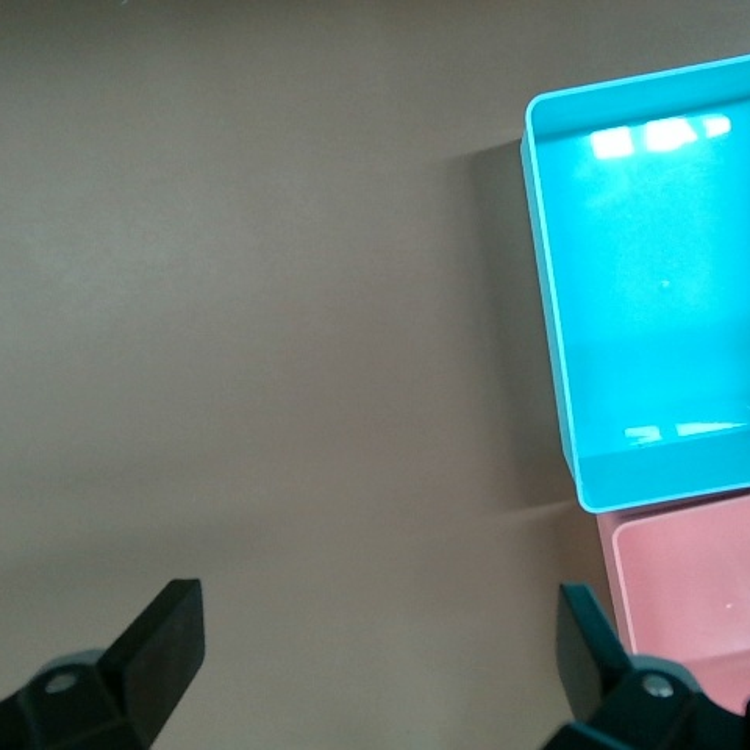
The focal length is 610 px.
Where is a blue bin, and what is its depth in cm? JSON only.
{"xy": [700, 194], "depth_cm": 53.3}
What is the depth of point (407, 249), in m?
0.542
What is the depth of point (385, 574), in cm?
60.4
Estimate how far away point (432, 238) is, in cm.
54.0
